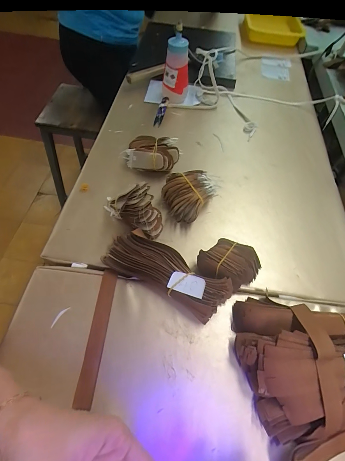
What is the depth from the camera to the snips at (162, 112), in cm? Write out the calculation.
Opposite edges: (167, 97), (157, 126)
Actual size across the view ~ 7.5 cm
Apparent size = sqrt((167 - 157)**2 + (126 - 97)**2) = 31 px
Focal length ~ 240 px
Distance from the camera = focal length * actual size / apparent size = 240 * 7.5 / 31 = 58.1 cm
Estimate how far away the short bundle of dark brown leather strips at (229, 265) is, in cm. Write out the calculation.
Opposite edges: (201, 250), (255, 278)
Actual size across the view ~ 9.3 cm
Apparent size = sqrt((255 - 201)**2 + (278 - 250)**2) = 61 px
Distance from the camera = focal length * actual size / apparent size = 240 * 9.3 / 61 = 36.6 cm
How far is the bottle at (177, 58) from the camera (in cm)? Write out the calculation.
Opposite edges: (177, 23), (177, 104)
Actual size across the view ~ 18.3 cm
Apparent size = 104 - 23 = 81 px
Distance from the camera = focal length * actual size / apparent size = 240 * 18.3 / 81 = 54.2 cm
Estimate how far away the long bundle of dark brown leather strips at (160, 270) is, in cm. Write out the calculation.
Opposite edges: (113, 240), (221, 304)
Actual size across the view ~ 18.3 cm
Apparent size = sqrt((221 - 113)**2 + (304 - 240)**2) = 126 px
Distance from the camera = focal length * actual size / apparent size = 240 * 18.3 / 126 = 34.9 cm
